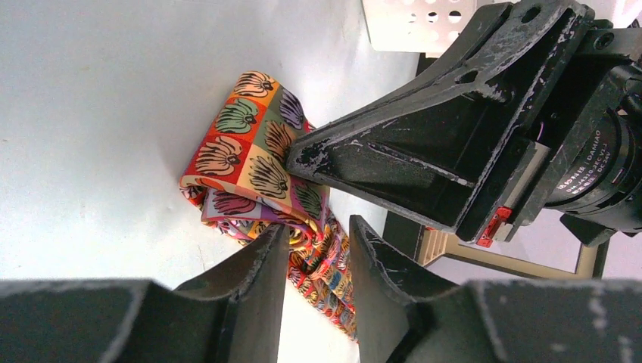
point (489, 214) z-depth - 5.2 in
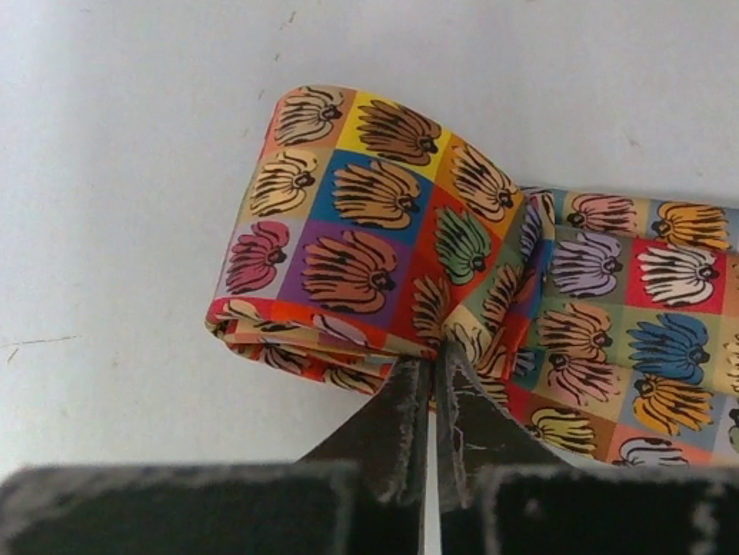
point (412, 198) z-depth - 5.2 in
